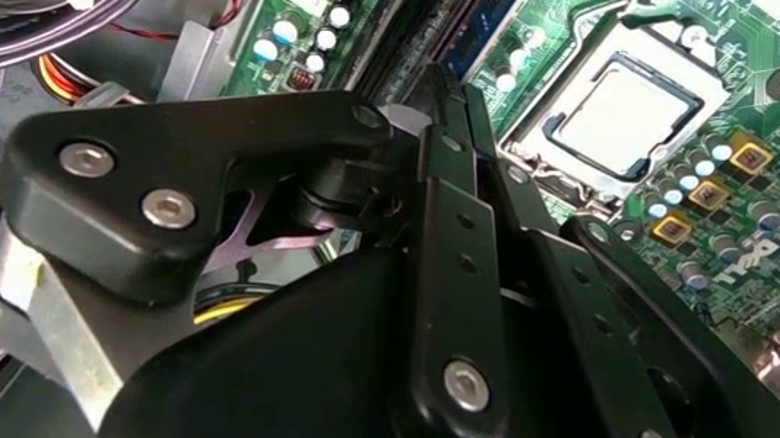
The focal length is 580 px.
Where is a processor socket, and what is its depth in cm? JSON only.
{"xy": [636, 95], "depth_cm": 18.4}
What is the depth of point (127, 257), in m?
0.070
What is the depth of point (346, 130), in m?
0.111
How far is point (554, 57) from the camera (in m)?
0.185
